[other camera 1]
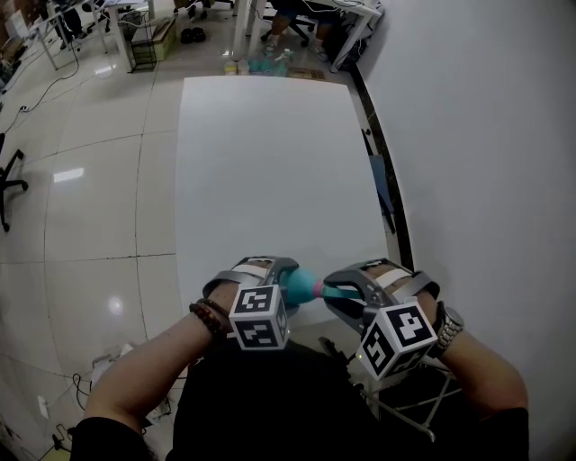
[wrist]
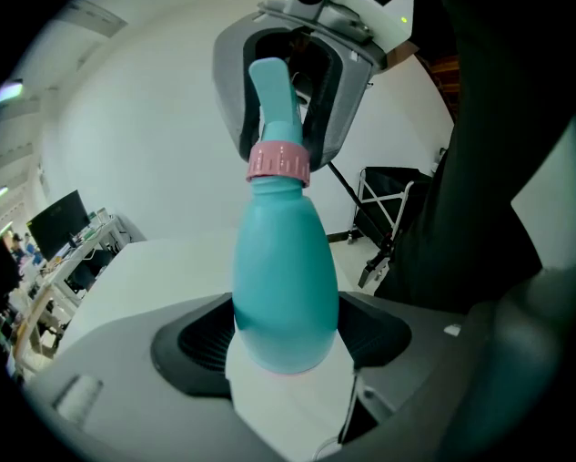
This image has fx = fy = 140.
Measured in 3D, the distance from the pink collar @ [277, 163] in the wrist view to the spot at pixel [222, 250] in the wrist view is three hundred forty-three millimetres.
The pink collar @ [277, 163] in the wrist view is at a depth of fifty-six millimetres.
